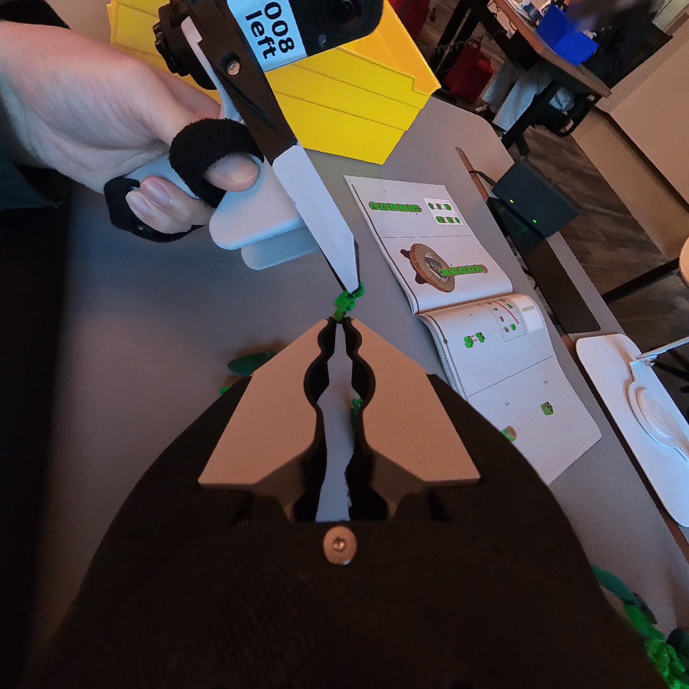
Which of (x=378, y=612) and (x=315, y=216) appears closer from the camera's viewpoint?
(x=378, y=612)

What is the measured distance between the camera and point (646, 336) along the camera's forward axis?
2.17 meters

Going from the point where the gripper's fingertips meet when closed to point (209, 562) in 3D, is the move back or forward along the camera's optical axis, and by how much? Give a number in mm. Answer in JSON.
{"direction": "back", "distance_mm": 105}

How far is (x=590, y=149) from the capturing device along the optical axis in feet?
13.10

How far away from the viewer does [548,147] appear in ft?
10.79

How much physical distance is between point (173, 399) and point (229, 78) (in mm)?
166

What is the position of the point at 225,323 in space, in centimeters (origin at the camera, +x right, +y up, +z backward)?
(-8.8, 1.6, -21.4)

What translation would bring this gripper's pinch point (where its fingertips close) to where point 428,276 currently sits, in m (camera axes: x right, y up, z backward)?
(0.095, 0.063, -0.168)

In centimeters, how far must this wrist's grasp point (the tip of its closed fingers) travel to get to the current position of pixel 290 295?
10.8

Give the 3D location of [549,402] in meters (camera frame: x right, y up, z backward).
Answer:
(0.224, -0.063, -0.316)

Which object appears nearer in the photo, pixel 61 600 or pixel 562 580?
pixel 562 580

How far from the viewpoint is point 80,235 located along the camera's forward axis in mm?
200

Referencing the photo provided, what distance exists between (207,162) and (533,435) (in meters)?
0.34

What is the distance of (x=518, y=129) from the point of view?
1.94 metres

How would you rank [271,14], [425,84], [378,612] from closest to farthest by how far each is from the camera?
1. [378,612]
2. [271,14]
3. [425,84]

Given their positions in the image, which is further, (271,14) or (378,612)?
(271,14)

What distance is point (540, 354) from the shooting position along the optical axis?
0.34m

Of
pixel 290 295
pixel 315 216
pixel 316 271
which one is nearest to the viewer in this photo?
pixel 315 216

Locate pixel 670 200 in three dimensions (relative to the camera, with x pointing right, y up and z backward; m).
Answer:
(5.157, 2.287, -4.577)

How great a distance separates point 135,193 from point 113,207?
0.02 metres

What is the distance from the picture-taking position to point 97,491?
14.9 cm

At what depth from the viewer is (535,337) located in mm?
338

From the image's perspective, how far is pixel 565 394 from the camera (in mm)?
332

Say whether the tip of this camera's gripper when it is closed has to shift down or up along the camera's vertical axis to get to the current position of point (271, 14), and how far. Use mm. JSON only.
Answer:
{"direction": "up", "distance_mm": 164}

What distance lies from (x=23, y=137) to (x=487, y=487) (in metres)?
0.24

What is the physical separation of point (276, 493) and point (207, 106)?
0.19 metres

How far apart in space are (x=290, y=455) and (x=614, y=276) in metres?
3.34
